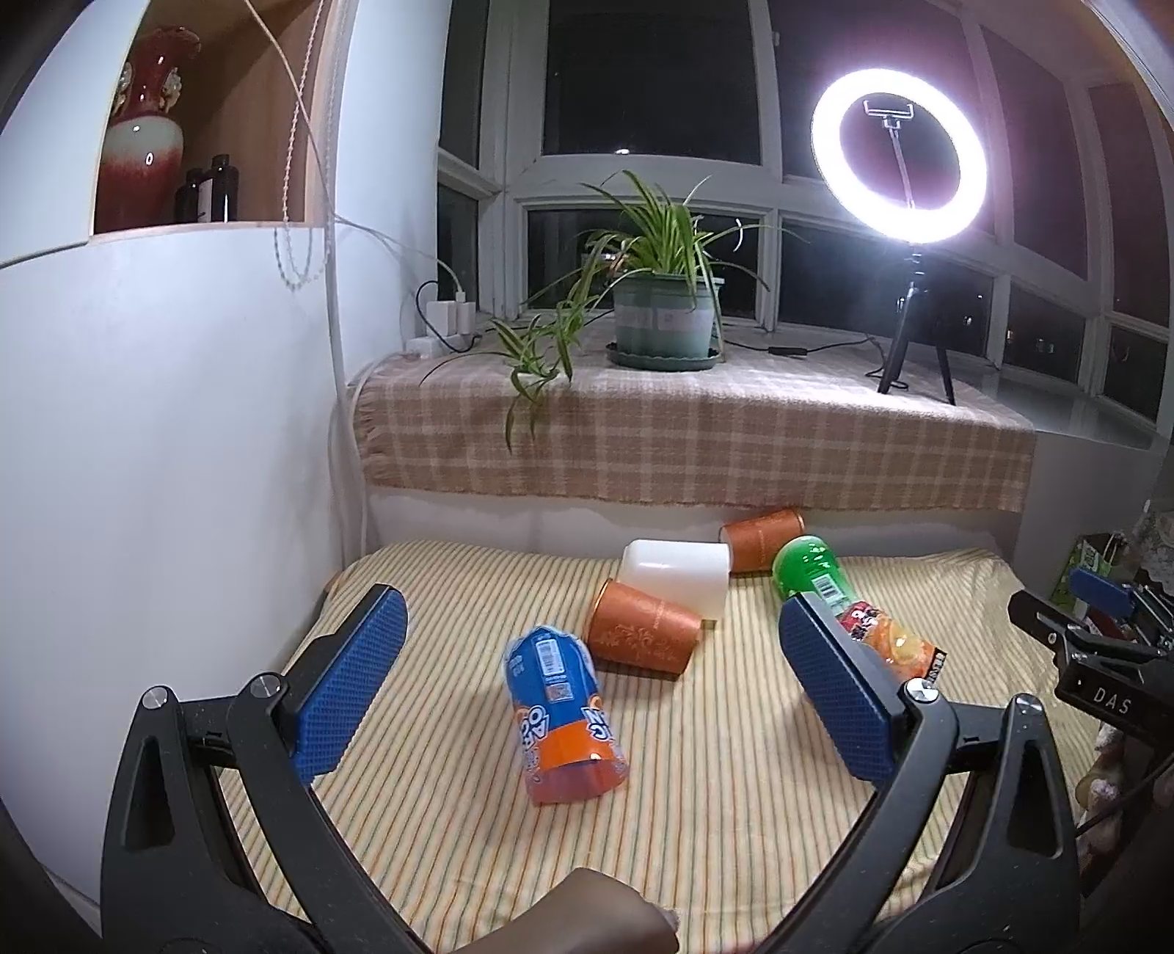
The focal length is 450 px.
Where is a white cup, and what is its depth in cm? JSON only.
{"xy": [679, 577], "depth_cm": 37.7}
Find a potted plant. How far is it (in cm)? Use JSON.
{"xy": [665, 316], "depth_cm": 50.7}
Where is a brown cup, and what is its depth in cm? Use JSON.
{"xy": [646, 628], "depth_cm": 32.8}
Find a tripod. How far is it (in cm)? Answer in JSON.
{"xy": [899, 177], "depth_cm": 39.6}
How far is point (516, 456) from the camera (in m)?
0.488
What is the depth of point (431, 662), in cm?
34.9
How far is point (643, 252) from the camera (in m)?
0.489
